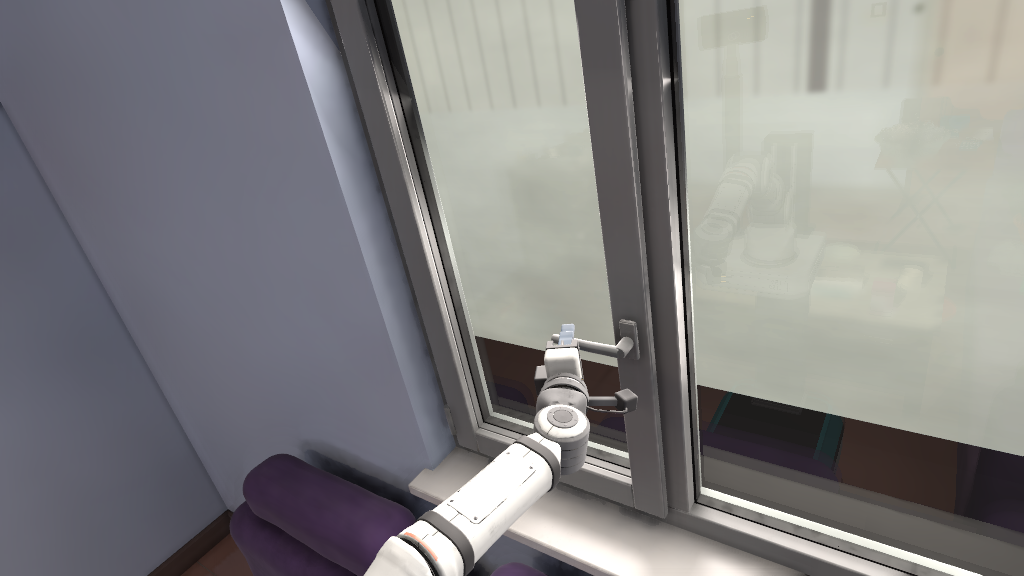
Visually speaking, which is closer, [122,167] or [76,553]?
[122,167]

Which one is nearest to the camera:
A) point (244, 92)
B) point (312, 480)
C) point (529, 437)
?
point (529, 437)

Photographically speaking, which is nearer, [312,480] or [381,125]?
[381,125]

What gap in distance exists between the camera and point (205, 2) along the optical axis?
3.412 feet

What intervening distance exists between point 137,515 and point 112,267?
1011 mm

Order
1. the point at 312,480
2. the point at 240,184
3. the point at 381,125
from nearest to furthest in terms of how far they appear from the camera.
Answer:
the point at 381,125 < the point at 240,184 < the point at 312,480

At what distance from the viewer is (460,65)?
2956 mm

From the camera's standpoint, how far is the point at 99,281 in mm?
2087

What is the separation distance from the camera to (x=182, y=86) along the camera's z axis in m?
1.208

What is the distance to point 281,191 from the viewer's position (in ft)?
3.899

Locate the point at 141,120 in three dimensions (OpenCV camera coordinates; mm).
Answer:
(-854, -386, 1371)

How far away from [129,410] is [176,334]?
55.3 centimetres

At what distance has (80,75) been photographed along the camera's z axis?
143.4 cm

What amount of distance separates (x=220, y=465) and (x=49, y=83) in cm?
146.9

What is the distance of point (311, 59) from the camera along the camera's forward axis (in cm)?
99.4

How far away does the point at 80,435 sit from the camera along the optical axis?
82.65 inches

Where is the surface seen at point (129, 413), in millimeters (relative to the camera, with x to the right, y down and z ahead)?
(-1429, 469, 2223)

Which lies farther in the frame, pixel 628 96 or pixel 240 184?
pixel 240 184

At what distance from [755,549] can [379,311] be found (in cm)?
82.2

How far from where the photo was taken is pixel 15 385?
1.929 m

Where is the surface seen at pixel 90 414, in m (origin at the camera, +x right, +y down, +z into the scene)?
(-1.499, 0.450, 2.117)

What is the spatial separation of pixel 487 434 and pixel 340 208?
581 mm

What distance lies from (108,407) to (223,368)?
0.693 metres
